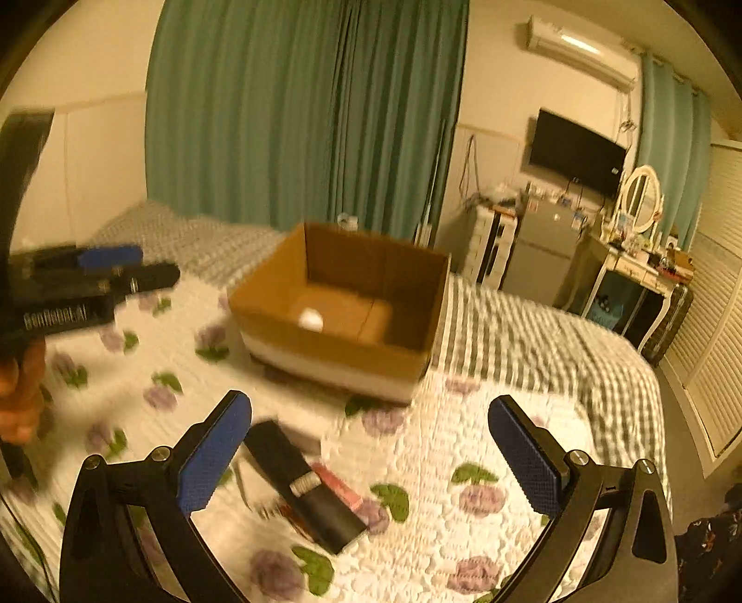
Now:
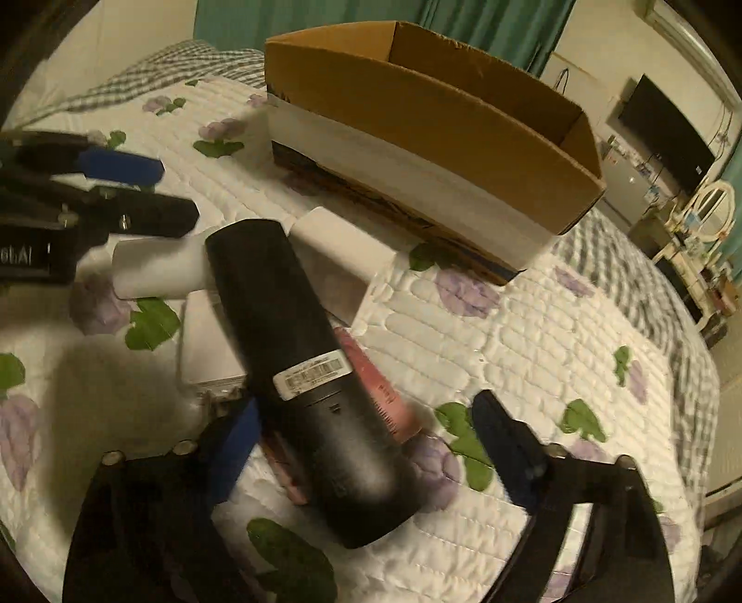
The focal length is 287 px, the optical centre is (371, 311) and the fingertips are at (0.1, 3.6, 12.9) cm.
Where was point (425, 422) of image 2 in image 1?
[365, 495]
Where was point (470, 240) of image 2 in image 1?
[374, 393]
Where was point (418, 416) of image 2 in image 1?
[361, 494]
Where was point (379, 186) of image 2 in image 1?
[317, 375]
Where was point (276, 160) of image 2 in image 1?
[254, 360]
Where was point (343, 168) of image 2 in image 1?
[295, 368]
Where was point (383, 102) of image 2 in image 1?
[303, 342]
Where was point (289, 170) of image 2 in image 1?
[264, 365]
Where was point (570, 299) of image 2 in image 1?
[458, 400]
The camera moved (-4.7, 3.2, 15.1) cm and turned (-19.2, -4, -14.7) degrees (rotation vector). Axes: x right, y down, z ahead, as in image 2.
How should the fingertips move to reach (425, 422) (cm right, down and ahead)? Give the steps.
Same point in image 1: (365, 495)
Lens distortion: too large to triangulate
Depth ≈ 12.8 cm
Right of the camera ≈ 2.6 cm
Down from the camera ≈ 5.3 cm
From the fingertips = (right, down, depth) - fingertips = (2.6, 5.3, 12.8) - (0.1, 3.6, 12.9) = (2.5, 1.7, -0.1) cm
Between the fingers? maybe
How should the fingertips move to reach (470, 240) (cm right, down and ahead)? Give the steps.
Same point in image 1: (374, 393)
Lens distortion: too large to triangulate
Depth ≈ 16.7 cm
Right of the camera ≈ 6.2 cm
Down from the camera ≈ -4.4 cm
From the fingertips = (right, down, depth) - fingertips = (6.2, -4.4, 16.7) - (0.1, 3.6, 12.9) = (6.1, -8.0, 3.8) cm
Between the fingers? no
